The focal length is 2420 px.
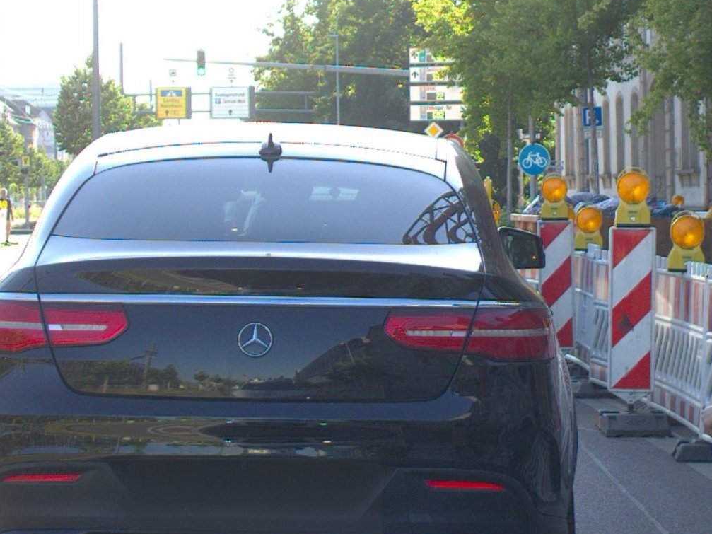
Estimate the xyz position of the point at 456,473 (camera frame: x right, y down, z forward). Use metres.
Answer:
(0.29, 0.60, 7.11)

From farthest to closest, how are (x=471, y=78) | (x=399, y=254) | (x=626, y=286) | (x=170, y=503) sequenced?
(x=471, y=78), (x=626, y=286), (x=399, y=254), (x=170, y=503)

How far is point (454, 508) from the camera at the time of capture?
23.2 ft

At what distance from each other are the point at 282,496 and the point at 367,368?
1.52 feet

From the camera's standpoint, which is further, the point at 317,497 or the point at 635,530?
the point at 635,530

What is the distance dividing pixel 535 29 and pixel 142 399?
122 feet

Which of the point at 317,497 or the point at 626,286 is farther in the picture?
the point at 626,286

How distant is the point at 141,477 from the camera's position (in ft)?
23.1

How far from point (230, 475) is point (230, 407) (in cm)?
20

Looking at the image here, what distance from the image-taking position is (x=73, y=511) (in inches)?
279

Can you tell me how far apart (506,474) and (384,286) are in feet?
2.13

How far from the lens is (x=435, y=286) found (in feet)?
23.3

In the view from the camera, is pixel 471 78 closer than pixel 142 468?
No

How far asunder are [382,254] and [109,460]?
100 centimetres

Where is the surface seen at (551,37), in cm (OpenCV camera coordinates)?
(352, -412, 4358)

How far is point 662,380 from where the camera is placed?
1531 cm

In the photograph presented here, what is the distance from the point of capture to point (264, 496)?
709 centimetres

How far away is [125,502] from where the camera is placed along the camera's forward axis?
23.2 ft

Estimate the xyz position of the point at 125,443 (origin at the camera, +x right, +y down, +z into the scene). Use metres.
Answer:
(-0.67, 0.51, 7.08)

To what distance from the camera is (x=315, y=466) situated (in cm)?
690

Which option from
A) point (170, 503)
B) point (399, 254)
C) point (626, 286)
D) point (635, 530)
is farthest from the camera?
point (626, 286)

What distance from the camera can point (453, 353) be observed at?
7079 mm

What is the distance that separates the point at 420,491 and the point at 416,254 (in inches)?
28.3
